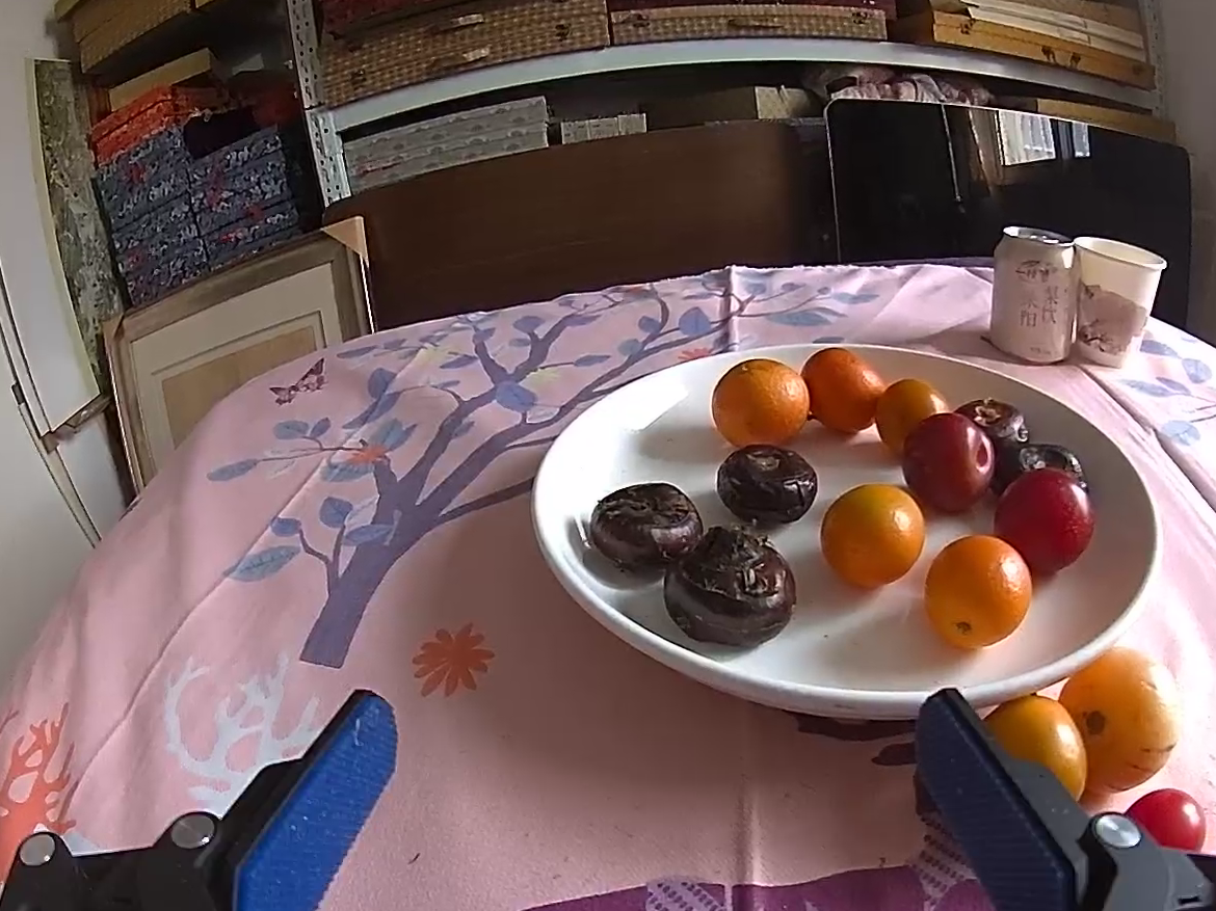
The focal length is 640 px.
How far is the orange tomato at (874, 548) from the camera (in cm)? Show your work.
Real size ≈ 3.5 cm
Opposite edges: (864, 486), (881, 585)
Size in the image = √((881 - 864)² + (585 - 486)²) = 100 px
Distance from the camera = focal length × real size / size in the image = 640 × 3.5 / 100 = 22.4 cm
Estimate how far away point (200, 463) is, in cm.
38.3
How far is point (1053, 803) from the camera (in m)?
0.071
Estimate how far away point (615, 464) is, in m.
0.294
